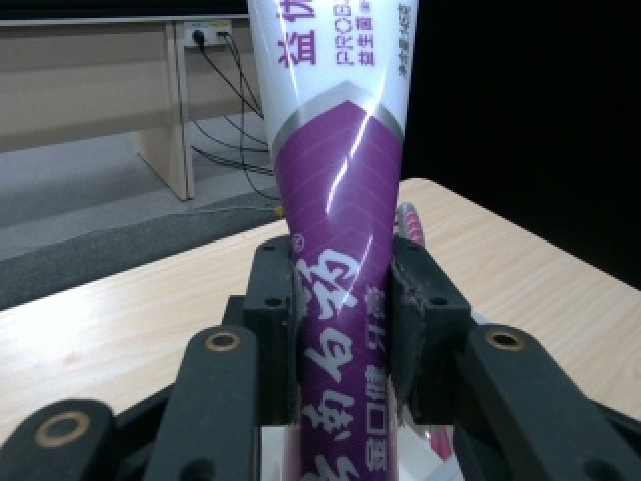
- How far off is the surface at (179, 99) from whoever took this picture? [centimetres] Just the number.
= 153.5
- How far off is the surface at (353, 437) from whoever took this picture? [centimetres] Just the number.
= 8.6
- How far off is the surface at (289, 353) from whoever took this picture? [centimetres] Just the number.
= 7.7
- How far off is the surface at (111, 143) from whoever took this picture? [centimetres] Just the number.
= 217.3
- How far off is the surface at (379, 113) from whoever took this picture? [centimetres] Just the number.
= 9.3
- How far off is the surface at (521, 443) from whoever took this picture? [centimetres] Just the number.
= 5.3
